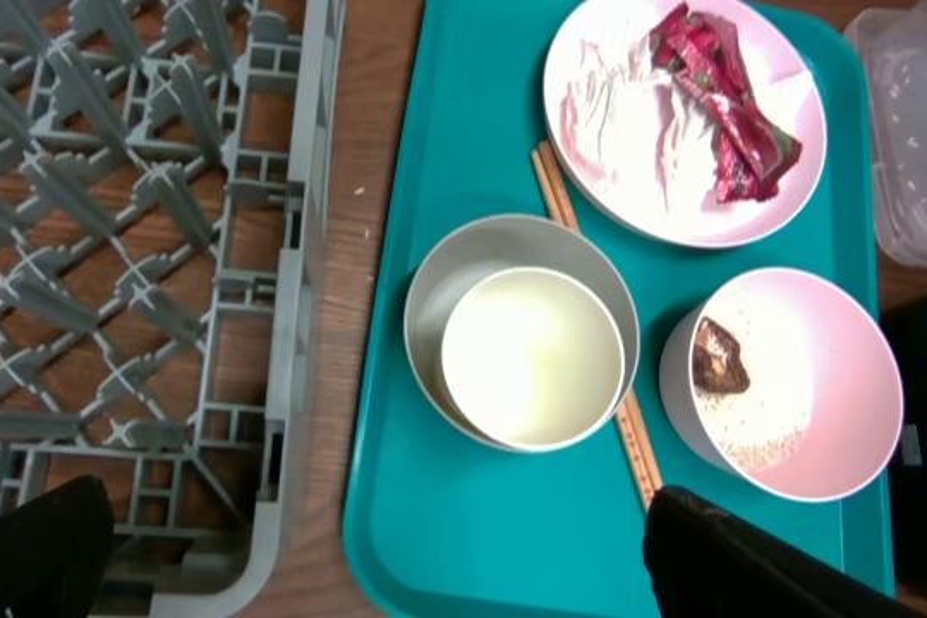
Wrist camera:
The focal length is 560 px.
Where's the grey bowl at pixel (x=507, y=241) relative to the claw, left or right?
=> right
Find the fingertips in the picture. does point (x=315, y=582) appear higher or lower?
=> lower
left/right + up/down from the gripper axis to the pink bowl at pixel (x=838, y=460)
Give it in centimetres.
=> right: 24.5 centimetres, then down: 12.9 centimetres
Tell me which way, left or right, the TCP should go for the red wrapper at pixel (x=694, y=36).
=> right
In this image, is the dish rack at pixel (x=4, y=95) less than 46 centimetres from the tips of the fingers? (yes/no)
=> yes
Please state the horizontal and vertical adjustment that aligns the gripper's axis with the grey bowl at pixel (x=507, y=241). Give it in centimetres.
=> right: 6.6 centimetres, then down: 2.4 centimetres
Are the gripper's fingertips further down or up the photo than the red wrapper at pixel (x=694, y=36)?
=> down
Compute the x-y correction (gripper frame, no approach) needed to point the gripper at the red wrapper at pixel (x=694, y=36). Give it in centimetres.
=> right: 19.4 centimetres, then up: 7.4 centimetres
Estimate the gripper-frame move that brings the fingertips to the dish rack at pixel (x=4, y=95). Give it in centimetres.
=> left: 18.5 centimetres, then up: 4.8 centimetres, then forward: 21.9 centimetres
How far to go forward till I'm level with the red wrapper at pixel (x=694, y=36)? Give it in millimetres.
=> about 313 millimetres
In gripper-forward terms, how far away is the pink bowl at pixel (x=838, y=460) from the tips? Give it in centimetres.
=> about 16.0 centimetres
